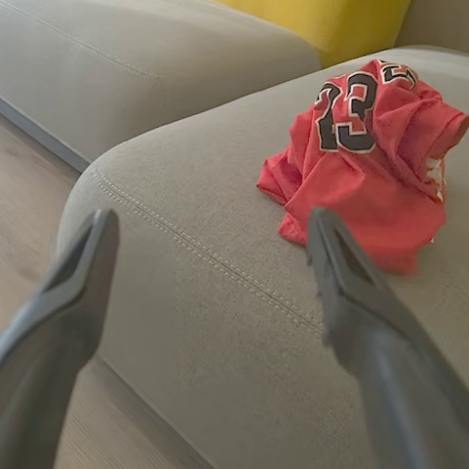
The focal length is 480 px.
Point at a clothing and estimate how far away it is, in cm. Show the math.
Location: (360, 164)
Opposite edges: (290, 136), (444, 183)
Apparent size = sqrt((444 - 290)**2 + (183 - 136)**2) = 161 px
True size ~ 14.6 cm
Depth = focal length * true size / apparent size = 480 * 14.6 / 161 = 43.5 cm
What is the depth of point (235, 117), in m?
0.646
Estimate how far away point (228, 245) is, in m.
0.448
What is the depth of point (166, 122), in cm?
84.9
